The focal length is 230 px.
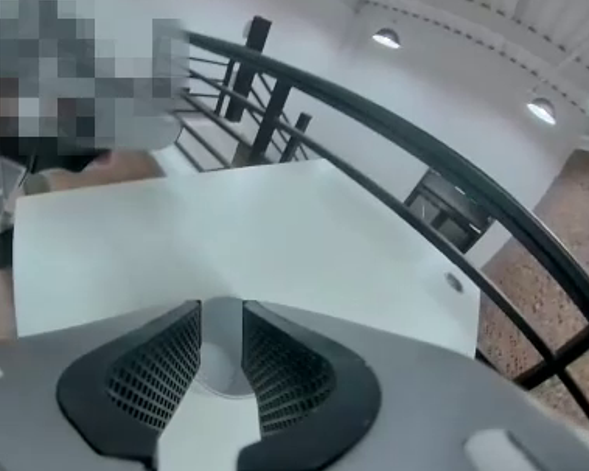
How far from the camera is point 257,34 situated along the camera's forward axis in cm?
190.2

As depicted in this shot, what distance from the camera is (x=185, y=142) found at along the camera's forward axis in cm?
191.3

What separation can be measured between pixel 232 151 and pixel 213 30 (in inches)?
90.76

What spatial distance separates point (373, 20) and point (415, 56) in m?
1.41

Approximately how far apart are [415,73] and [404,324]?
6.34 meters

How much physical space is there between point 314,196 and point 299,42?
5337 mm

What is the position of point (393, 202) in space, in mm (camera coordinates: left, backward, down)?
(-315, -753, -93)

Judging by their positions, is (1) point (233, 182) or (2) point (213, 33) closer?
(1) point (233, 182)

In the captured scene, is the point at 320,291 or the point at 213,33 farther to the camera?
the point at 213,33

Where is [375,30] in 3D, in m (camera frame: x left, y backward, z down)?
(-2.401, -4.651, -4.843)

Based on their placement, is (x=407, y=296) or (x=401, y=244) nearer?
(x=407, y=296)

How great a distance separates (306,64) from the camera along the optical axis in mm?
4773

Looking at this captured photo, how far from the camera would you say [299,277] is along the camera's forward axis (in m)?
0.36

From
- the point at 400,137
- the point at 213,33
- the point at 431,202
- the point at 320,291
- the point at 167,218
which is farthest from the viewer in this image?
the point at 431,202

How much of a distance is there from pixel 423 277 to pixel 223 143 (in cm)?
249.5

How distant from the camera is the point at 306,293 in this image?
34.7 centimetres

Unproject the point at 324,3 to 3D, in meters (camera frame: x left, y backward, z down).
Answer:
(-1.024, -3.692, -4.762)

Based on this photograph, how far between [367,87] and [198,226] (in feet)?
21.71

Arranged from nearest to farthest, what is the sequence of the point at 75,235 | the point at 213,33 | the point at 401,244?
the point at 75,235 < the point at 401,244 < the point at 213,33

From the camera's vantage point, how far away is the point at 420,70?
4626 mm

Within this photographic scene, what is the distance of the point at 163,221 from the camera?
29.7 centimetres

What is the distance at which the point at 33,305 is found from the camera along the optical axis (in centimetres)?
13.7

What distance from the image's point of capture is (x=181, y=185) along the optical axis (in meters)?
0.36
